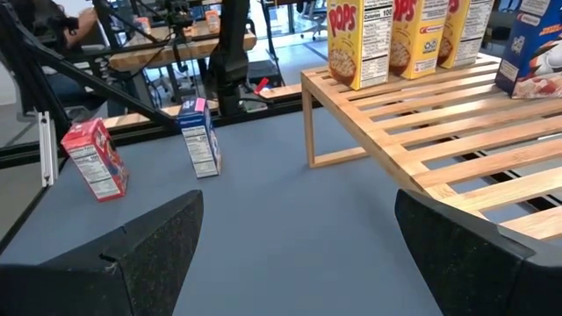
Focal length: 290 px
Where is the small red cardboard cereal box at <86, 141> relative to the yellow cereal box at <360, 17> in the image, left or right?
Left.
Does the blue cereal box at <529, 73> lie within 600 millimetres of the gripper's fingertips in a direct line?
Yes.
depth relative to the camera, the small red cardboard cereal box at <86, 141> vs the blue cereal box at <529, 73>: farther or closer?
Farther.
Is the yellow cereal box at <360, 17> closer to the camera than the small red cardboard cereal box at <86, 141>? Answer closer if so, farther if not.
Closer.
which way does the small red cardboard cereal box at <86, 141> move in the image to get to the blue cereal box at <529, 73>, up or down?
Up.
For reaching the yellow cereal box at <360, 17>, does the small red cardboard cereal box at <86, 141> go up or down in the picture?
Up.
